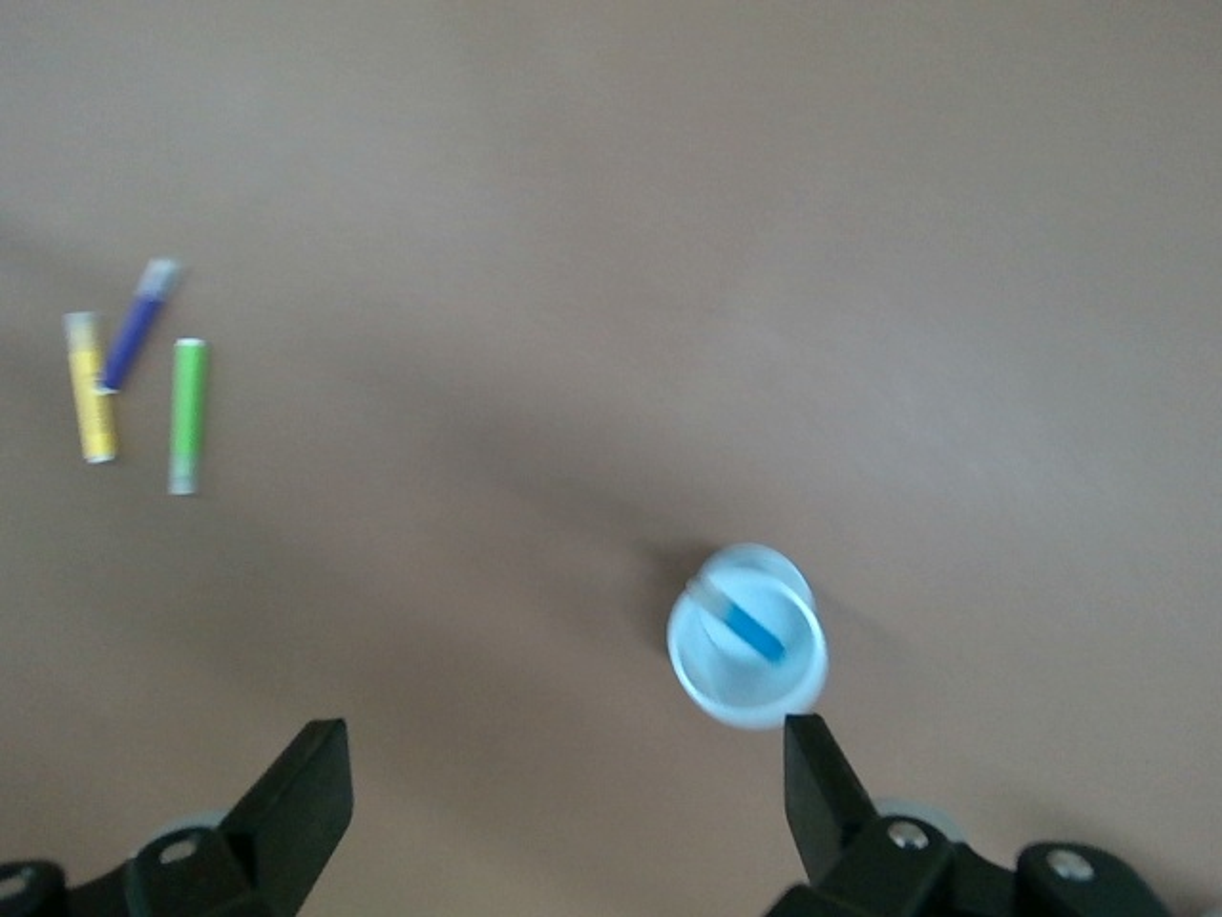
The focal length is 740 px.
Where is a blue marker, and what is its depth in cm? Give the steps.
Position in the image: (159, 277)
Endpoints: (103, 391), (169, 259)
Size in the image = sqrt((169 - 103)^2 + (391 - 259)^2) = 148 px
Actual size: about 12.8 cm
Distance = focal length * actual size / size in the image = 740 * 12.8 / 148 = 64.0 cm
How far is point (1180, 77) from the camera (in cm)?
45.0
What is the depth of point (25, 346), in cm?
66.5
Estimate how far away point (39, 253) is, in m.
0.657
